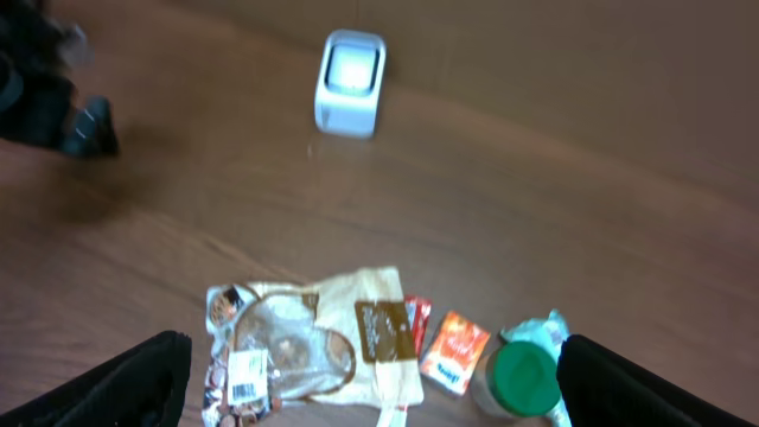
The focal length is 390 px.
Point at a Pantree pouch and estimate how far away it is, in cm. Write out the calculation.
Location: (314, 343)
Edge pixels: (213, 357), (411, 334)
Size in pixels = sqrt((411 - 213)**2 + (357 - 334)**2) = 199 px
Actual size ~ 21.7 cm
Distance = focal length * actual size / size in pixels = 390 * 21.7 / 199 = 42.5 cm
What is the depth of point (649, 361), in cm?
44.8
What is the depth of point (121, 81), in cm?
61.7
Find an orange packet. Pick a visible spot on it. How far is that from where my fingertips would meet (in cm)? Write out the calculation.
Where the fingertips would meet: at (375, 353), depth ~ 9.5 cm
Orange packet: at (448, 361), depth ~ 41.3 cm
Ahead = object depth - fingertip depth = 41.3 - 9.5 = 31.8 cm
Right of the fingertips ~ 7.8 cm
Down from the fingertips ~ 12.5 cm
Straight-line distance = sqrt(ahead**2 + right**2 + down**2) = sqrt(31.8**2 + 7.8**2 + 12.5**2) = 35.0 cm
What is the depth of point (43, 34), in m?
0.368
